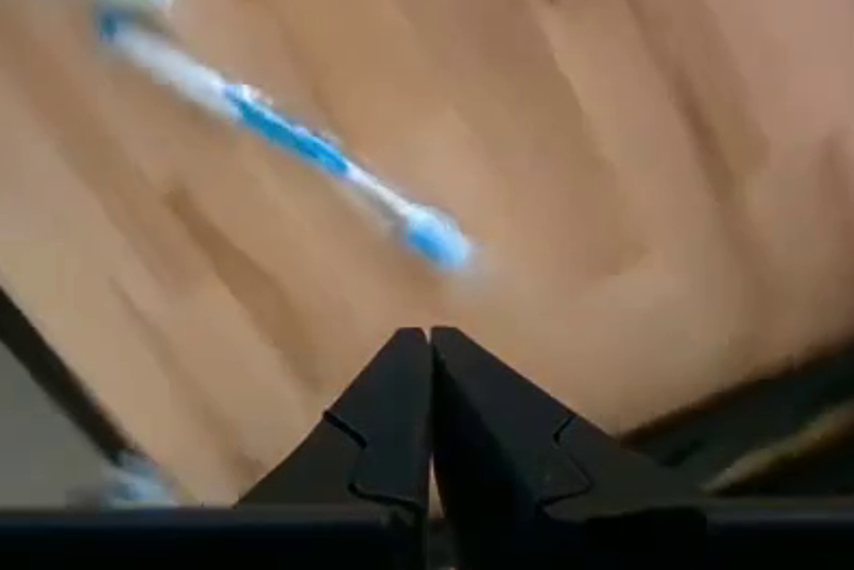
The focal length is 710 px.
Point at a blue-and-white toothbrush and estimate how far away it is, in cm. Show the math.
Location: (220, 96)
Opposite edges: (103, 16), (471, 260)
Size in the image = sqrt((471 - 103)**2 + (260 - 16)**2) = 442 px
Real size ~ 18.9 cm
Distance = focal length * real size / size in the image = 710 * 18.9 / 442 = 30.4 cm
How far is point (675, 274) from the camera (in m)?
0.320
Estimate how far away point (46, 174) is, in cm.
31.9
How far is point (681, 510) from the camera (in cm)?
4.2
